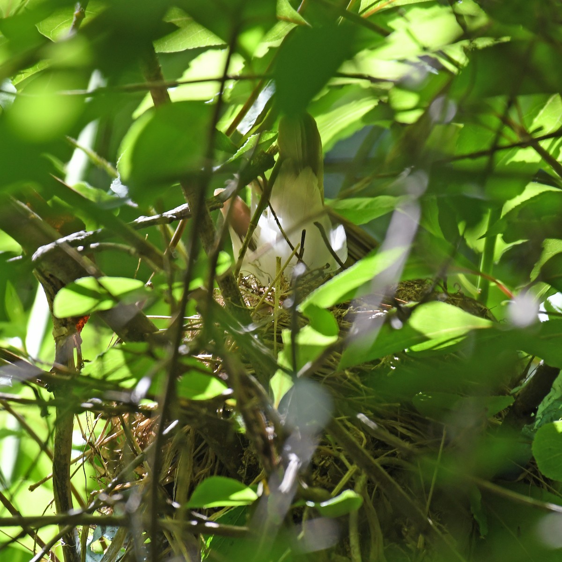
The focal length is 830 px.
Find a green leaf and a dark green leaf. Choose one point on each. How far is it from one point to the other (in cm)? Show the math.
Green leaf: at (413, 332), depth ≈ 49.7 cm
Dark green leaf: at (221, 493), depth ≈ 48.5 cm
Offset in the image plane ≈ 14.7 cm
Depth offset = 49.7 - 48.5 = 1.2 cm
Total distance = √(offset in the image plane² + depth offset²) = √(14.7² + 1.2²) = 14.7 cm
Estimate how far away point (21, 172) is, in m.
0.34
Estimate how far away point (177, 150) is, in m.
0.38
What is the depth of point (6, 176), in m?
0.33
